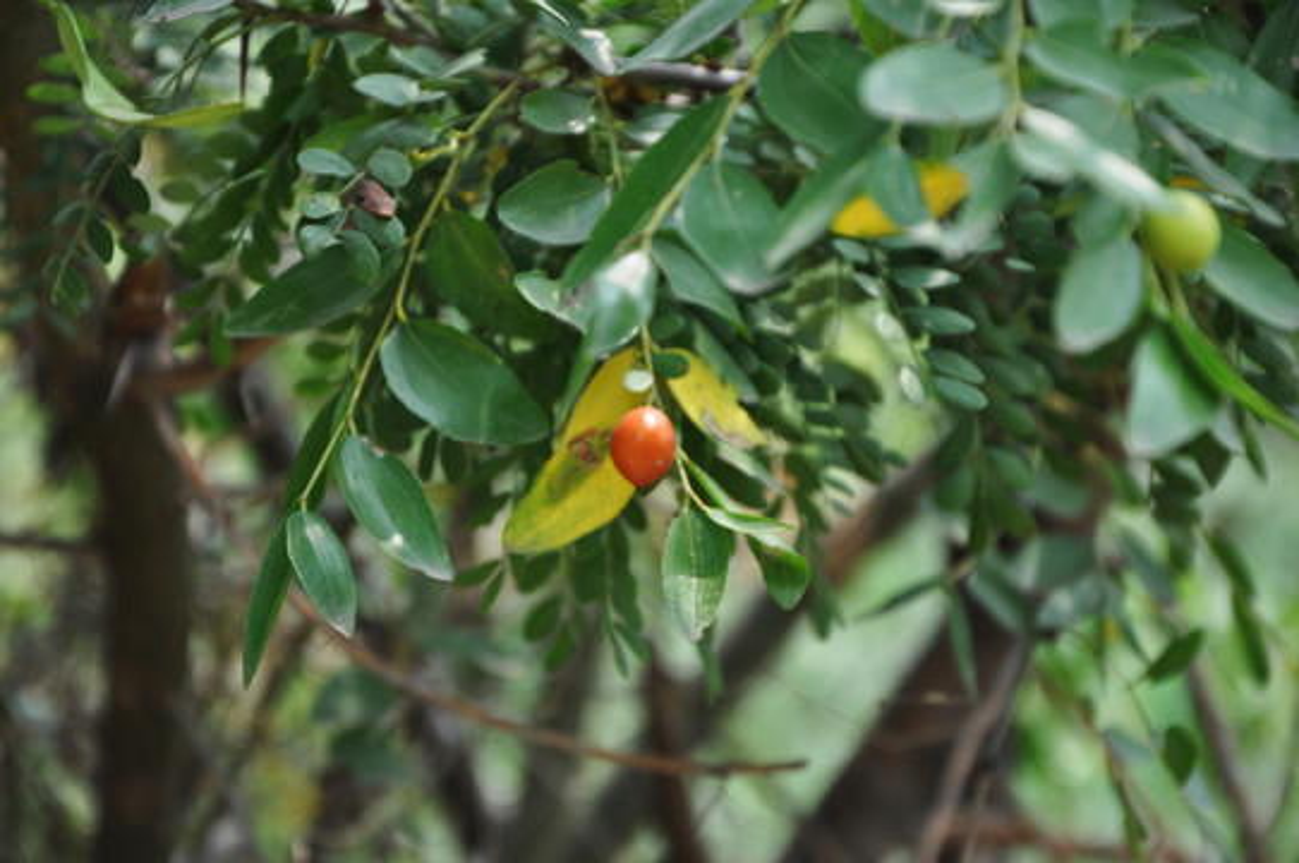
Does the ripe red fruit located at (643, 444) surpass 0.03 metres in width?
no
Does the yellow leaf located at (578, 468) surpass 0.04 metres in width?
no
How long would a straight line from the yellow leaf located at (578, 468) to the ripe red fruit located at (643, 444) be? Report lengths in meters. Tell me briefly.
Close to 0.029 metres.
how big is the green leaf located at (648, 185) lengthwise
Report lengths in meters. Tell me briefly.
Estimated 0.045 metres.
